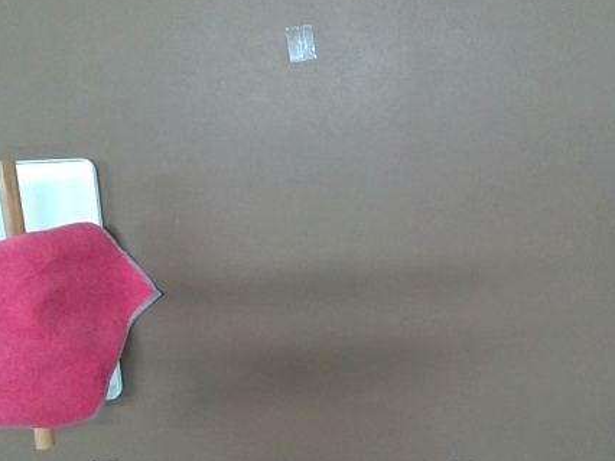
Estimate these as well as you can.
Operator: Judging from the image, how far is the spot at 214,351 from the spot at 22,372 in inches? Tell me briefly.
Robot: Around 6.9 inches, point to point.
Operator: In this picture, how far from the camera is the spot at 68,45 in inches? Tell me briefly.
Robot: About 20.5 inches.
Operator: If I'm looking through this camera, how far away is the spot at 594,138 in inches? Tell me briefly.
Robot: Looks like 20.3 inches.
Operator: Where along the depth axis is the spot at 88,292, counting from the camera in inches? Tell me briefly.
Robot: Estimated at 19.5 inches.
Operator: From the camera's point of view, is the spot at 426,211 more than 9 inches away?
Robot: Yes.
